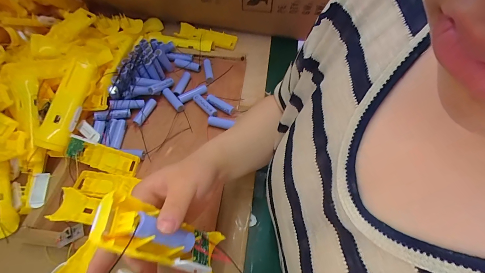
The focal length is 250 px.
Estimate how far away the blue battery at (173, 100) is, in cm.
53.6
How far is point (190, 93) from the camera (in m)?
0.539
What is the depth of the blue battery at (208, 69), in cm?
58.5
